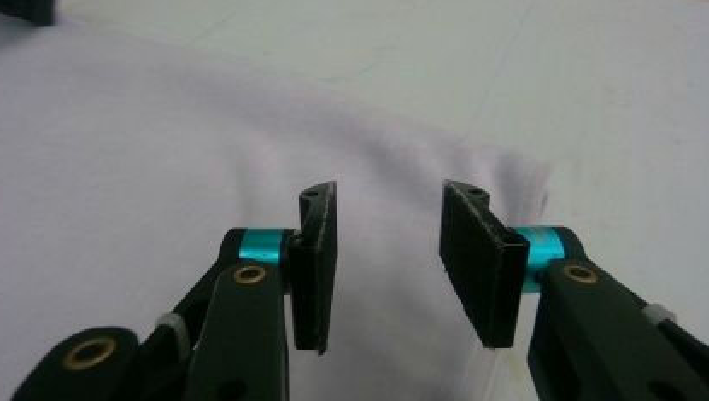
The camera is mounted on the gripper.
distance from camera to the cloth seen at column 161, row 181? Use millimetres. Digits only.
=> 183
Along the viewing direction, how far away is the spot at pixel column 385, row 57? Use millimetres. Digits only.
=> 240
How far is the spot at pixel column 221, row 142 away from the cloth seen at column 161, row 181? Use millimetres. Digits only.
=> 36
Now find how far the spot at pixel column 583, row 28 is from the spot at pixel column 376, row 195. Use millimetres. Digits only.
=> 202
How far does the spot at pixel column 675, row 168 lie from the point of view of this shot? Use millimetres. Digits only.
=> 175
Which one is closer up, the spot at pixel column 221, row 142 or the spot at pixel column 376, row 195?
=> spot at pixel column 376, row 195
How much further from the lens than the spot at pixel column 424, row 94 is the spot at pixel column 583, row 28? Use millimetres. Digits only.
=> 37
